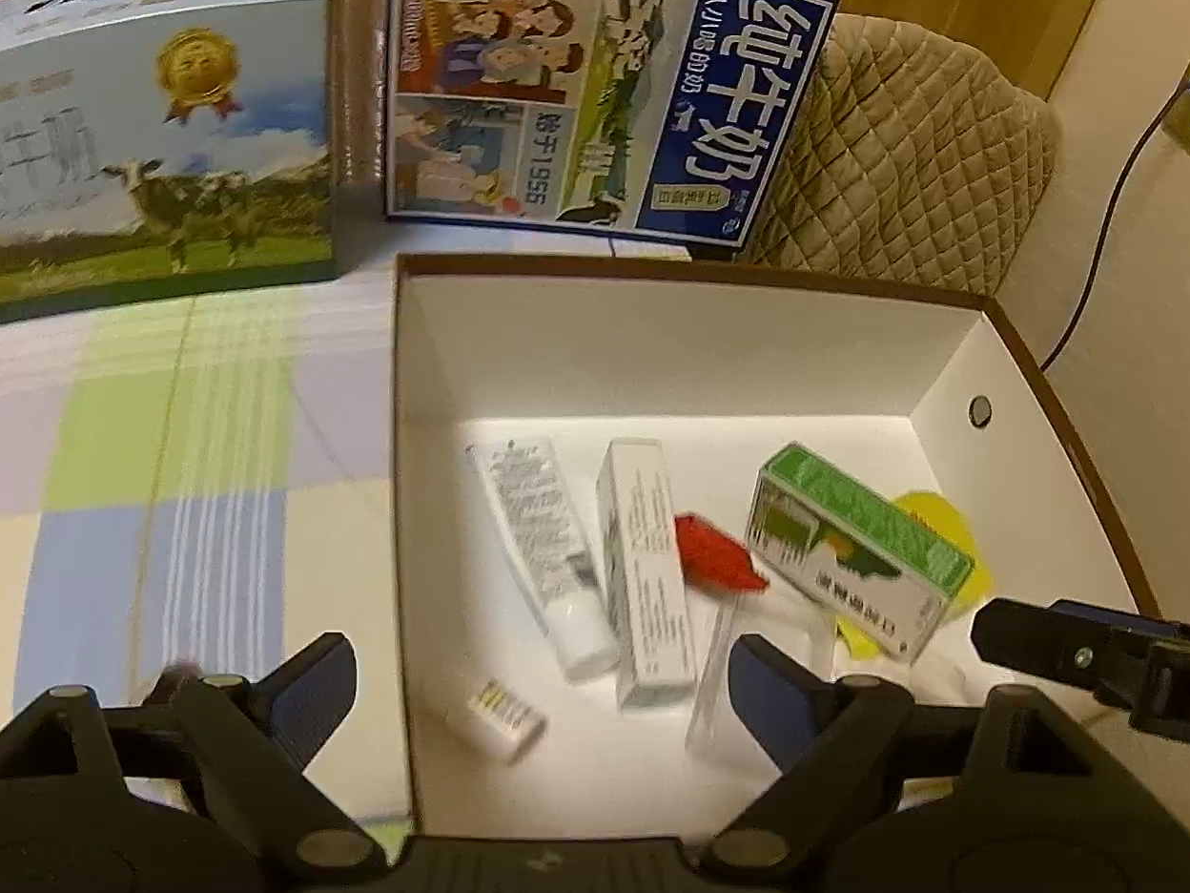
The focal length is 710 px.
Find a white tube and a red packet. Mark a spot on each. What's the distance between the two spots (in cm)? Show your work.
White tube: at (541, 537), depth ~ 34.7 cm
Red packet: at (713, 554), depth ~ 32.0 cm
Offset across the image ~ 8.0 cm
Depth offset = 34.7 - 32.0 = 2.7 cm
Total distance = sqrt(offset across the image**2 + depth offset**2) = sqrt(8.0**2 + 2.7**2) = 8.4 cm
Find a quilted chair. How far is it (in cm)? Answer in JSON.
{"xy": [895, 142], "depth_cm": 52.8}
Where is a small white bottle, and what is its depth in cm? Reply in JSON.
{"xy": [502, 715], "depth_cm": 28.5}
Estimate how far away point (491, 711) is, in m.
0.285
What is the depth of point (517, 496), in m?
0.365
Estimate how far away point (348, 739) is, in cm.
29.0
